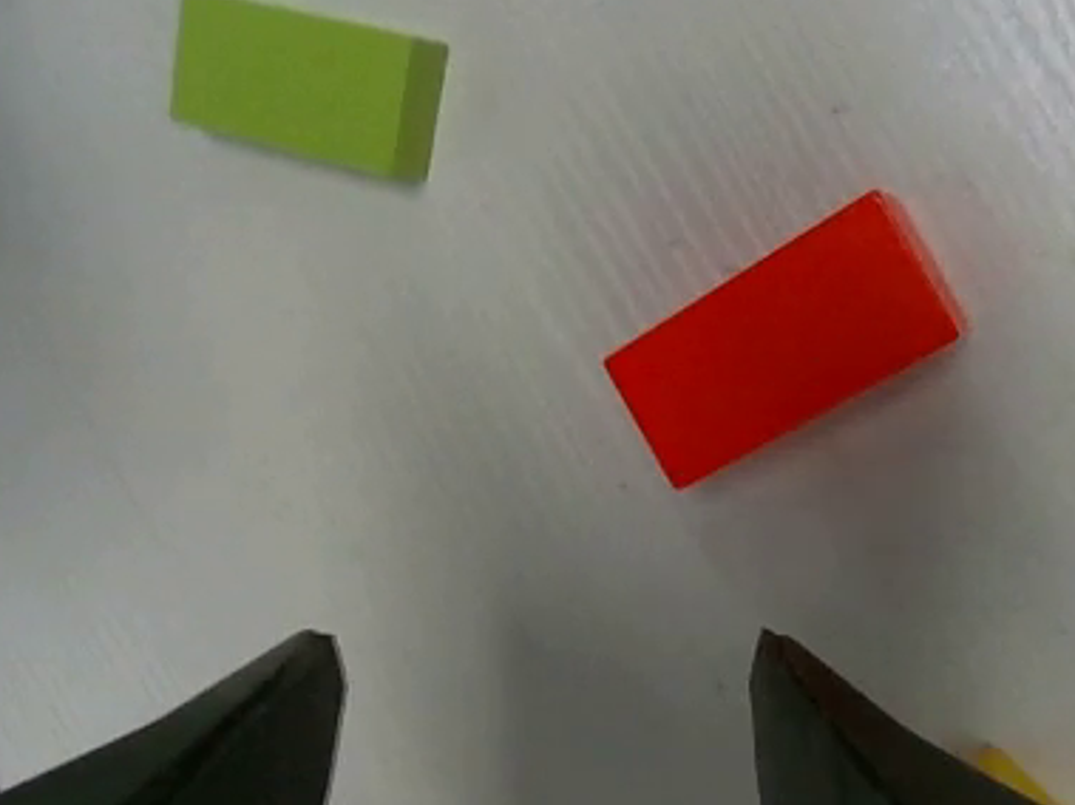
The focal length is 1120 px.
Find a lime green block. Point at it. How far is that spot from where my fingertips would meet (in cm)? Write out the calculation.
Where the fingertips would meet: pixel (546, 662), depth ≈ 14.9 cm
Lime green block: pixel (344, 94), depth ≈ 19.7 cm
Forward = object depth - fingertip depth = 19.7 - 14.9 = 4.8 cm
Right of the fingertips ≈ -3.8 cm
Down from the fingertips ≈ -9.6 cm
Distance = sqrt(forward^2 + right^2 + down^2) = sqrt(4.8^2 + (-3.8)^2 + (-9.6)^2) = 11.4 cm
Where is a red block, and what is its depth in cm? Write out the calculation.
Location: (840, 307)
Edges: (638, 421), (928, 258)
Size in the image = sqrt((928 - 638)^2 + (421 - 258)^2) = 333 px
Physical size ≈ 4.9 cm
Distance = focal length * physical size / size in the image = 1120 * 4.9 / 333 = 16.5 cm
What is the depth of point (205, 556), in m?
0.25
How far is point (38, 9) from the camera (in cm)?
23.0
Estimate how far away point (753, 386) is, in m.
0.17
